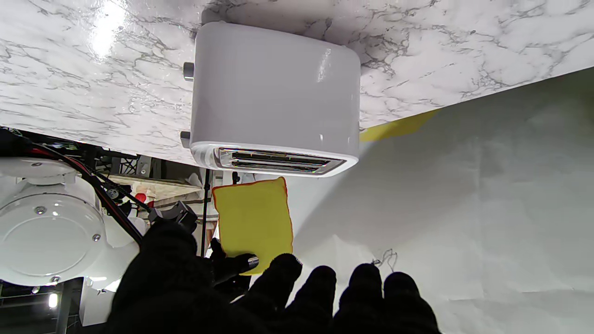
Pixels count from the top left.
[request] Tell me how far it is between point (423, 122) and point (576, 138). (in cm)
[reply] About 35.1 centimetres, straight-line.
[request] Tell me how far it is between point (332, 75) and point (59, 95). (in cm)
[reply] About 56.5 centimetres, straight-line.
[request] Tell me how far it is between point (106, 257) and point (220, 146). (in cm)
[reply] About 15.1 centimetres, straight-line.
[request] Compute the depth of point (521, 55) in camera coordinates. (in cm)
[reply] Depth: 36.2 centimetres.
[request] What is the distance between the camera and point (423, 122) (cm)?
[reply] Approximately 80.3 centimetres.
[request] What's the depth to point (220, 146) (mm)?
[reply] 286 millimetres, roughly.
